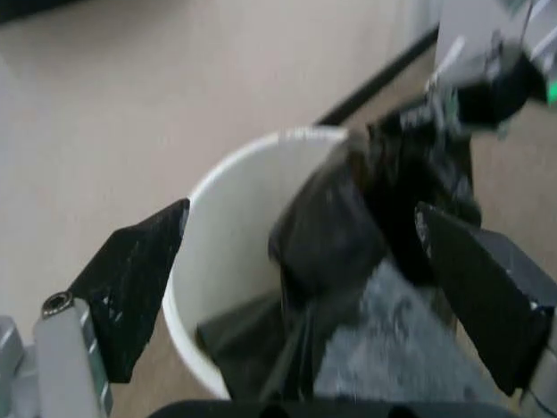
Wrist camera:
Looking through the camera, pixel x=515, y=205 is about 631 mm away.
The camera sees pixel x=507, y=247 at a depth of 87 mm.
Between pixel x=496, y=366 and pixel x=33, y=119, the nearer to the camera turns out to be pixel x=496, y=366.
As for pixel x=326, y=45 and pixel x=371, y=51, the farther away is pixel x=371, y=51.
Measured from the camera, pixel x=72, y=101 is 421 mm away.
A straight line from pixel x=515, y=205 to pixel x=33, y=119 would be 896 mm long.
